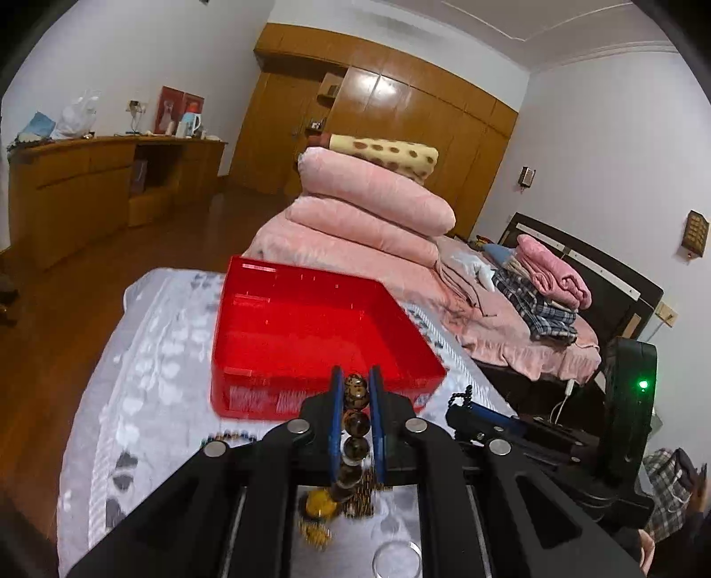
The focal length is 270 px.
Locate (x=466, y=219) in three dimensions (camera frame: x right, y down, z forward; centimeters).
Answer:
(151.0, -113.4, 337.9)

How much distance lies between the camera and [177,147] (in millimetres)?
1527

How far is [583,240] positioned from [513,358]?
1.496 metres

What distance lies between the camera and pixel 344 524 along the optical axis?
169 millimetres

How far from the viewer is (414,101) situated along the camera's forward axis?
263.4 cm

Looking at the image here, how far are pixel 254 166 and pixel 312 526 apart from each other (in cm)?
412.2

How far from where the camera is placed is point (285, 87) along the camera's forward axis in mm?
2862

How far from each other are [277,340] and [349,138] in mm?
908

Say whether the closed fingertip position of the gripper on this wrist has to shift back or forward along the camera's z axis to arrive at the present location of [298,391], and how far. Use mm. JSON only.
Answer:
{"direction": "forward", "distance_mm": 93}

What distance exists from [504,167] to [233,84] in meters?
3.632

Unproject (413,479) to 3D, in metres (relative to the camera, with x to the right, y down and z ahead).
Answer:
(0.016, 0.048, 0.063)

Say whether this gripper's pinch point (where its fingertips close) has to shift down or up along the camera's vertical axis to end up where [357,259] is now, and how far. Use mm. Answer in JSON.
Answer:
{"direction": "up", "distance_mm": 182}

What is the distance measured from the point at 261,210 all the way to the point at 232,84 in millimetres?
1817

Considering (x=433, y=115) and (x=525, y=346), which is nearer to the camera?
(x=525, y=346)

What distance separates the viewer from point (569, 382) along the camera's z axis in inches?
42.92

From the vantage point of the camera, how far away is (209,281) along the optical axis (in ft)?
1.311

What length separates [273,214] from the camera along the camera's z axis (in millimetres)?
2593

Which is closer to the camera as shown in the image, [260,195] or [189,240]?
[189,240]

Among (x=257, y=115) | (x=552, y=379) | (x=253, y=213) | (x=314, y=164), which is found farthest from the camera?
(x=257, y=115)

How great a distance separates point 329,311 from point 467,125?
3580 mm

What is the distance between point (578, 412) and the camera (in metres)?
1.101

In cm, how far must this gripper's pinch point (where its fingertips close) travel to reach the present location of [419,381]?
16.1

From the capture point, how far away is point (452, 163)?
3.025 m

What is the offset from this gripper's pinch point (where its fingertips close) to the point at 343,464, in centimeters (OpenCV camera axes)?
(-0.5, 3.2, -3.1)

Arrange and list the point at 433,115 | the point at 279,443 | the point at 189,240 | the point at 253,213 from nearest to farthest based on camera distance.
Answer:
the point at 279,443, the point at 189,240, the point at 253,213, the point at 433,115

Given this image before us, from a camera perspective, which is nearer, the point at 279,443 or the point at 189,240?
the point at 279,443

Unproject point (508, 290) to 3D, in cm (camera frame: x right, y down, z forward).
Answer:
(76.4, -6.2, 121.4)
